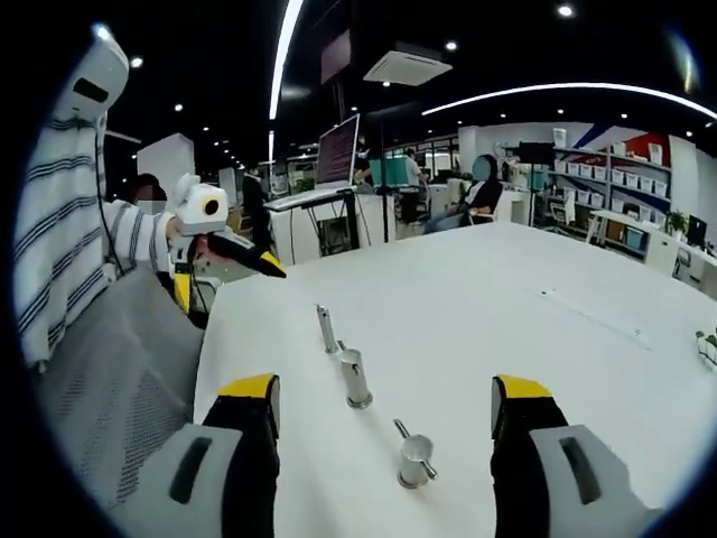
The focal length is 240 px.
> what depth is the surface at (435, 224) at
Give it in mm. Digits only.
2216
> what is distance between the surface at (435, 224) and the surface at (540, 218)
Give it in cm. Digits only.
257
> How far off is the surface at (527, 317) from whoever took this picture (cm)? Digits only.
32
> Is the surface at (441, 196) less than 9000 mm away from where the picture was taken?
yes
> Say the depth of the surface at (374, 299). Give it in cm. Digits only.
42
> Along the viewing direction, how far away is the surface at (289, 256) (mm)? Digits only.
2143
